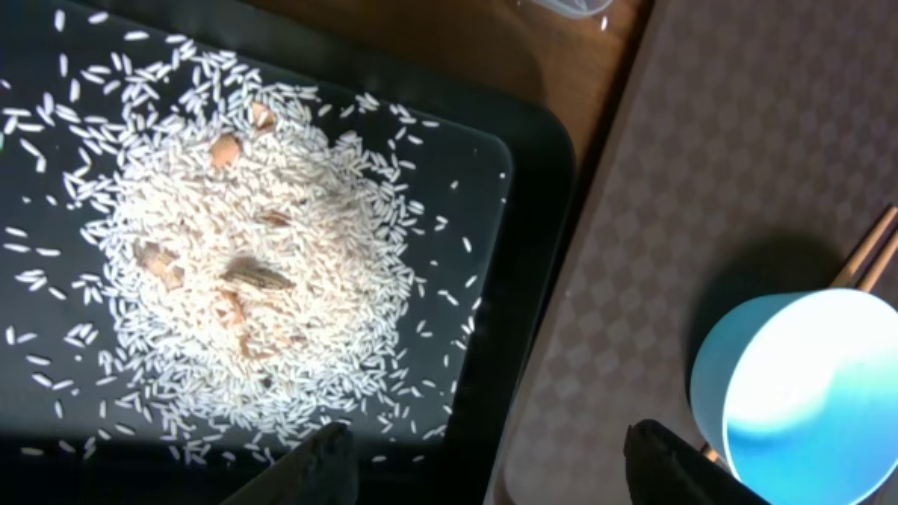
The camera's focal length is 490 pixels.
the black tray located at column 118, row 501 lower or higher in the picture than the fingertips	lower
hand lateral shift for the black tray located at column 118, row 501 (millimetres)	left: 140
